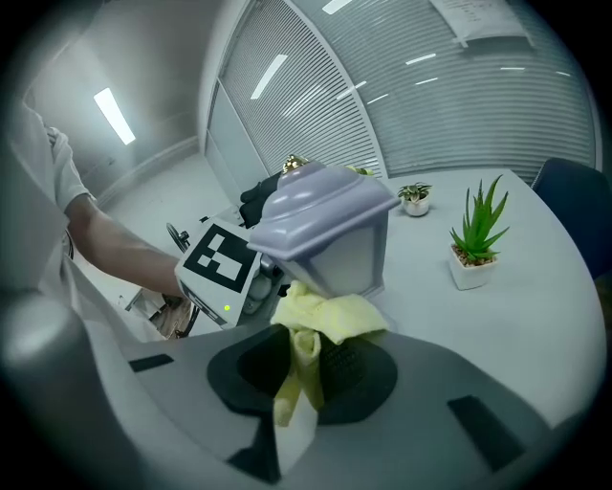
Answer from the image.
depth to the spot at pixel [193, 152]: 254.1 cm
direct distance the cloth seen at [330, 316]–the spot at pixel [251, 203]: 162.0 cm
the spot at pixel [389, 173] depth: 66.2 cm
direct distance the spot at pixel [416, 335]–the spot at pixel [193, 152]: 422.1 cm
